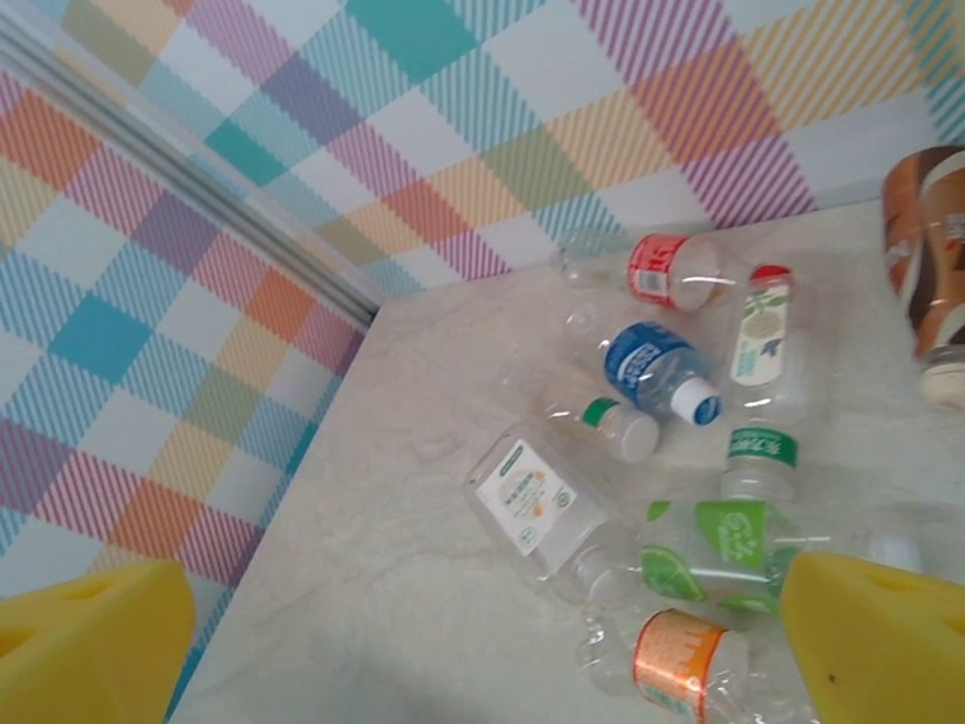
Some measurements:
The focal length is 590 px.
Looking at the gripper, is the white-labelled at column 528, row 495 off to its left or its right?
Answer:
Going by the photo, right.
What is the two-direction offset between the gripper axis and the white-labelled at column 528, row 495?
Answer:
It's 0.038 m right and 0.223 m down.
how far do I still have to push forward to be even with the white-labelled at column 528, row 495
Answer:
0.301 m forward.
